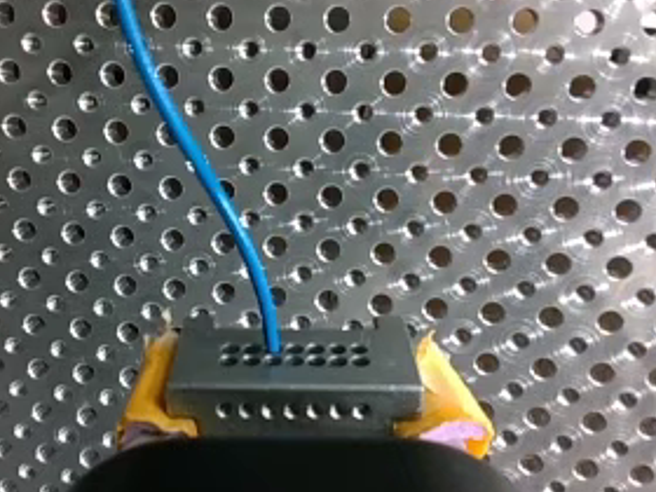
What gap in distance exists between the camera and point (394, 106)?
0.802ft

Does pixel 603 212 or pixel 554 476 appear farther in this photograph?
pixel 554 476

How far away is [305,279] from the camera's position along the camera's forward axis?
0.27 meters

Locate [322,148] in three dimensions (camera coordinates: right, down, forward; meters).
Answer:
(-0.002, -0.034, 0.251)

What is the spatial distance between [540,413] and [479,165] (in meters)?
0.10

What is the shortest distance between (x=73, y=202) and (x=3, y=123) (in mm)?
39

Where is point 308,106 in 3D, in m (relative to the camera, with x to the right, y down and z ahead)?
(-0.007, -0.050, 0.252)

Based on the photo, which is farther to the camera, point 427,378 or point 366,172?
point 366,172

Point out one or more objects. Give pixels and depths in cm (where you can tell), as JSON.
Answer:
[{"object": "dark grey connector", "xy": [296, 369], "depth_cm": 11.6}, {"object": "cable", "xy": [200, 162]}]

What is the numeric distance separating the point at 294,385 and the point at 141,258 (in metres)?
0.17

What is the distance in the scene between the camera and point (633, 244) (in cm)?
24.9

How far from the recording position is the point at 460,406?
11.6 cm

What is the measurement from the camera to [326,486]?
7.7 cm

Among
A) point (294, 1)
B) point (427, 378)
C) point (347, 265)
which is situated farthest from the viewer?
point (347, 265)

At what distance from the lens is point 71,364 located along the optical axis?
285 millimetres

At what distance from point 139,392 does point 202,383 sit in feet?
0.04

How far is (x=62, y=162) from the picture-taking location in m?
0.26

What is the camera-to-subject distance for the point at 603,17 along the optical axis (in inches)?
9.13
